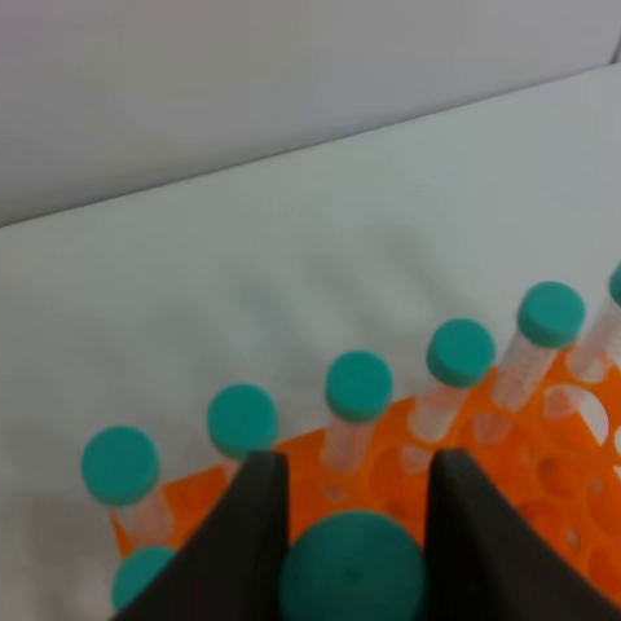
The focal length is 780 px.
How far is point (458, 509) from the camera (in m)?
0.100
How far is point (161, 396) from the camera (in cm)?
36.8
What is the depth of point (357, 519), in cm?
11.3
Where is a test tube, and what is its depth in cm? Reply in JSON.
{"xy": [120, 462], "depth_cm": 22.4}
